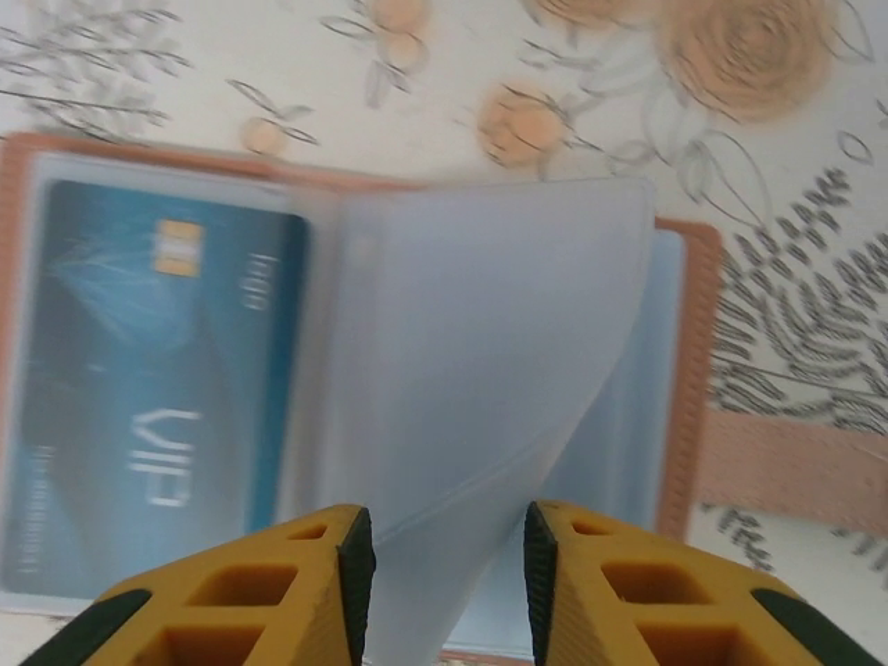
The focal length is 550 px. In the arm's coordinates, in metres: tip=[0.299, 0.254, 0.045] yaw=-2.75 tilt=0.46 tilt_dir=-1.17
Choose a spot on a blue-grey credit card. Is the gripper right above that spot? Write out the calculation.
Blue-grey credit card: at (153, 382)
Spot straight below the gripper: (449, 493)
Offset right in the picture ≈ -0.063 m
Offset up in the picture ≈ 0.024 m
Picture right, in the arm's axes = (cos(yaw), sin(yaw)) = (cos(-2.75), sin(-2.75)) = (-0.924, -0.382)
Picture up, in the arm's axes = (-sin(yaw), cos(yaw)) = (0.382, -0.924)
Move = offset right × picture right + offset up × picture up = -0.063 × (-0.924, -0.382) + 0.024 × (0.382, -0.924) = (0.067, 0.002) m
New position = tip + move = (0.299, 0.254) + (0.067, 0.002) = (0.366, 0.256) m
Distance to move = √(0.067² + 0.002²) = 0.067 m
Lined up (within 0.02 m)? 0.067 ≥ 0.02, so no
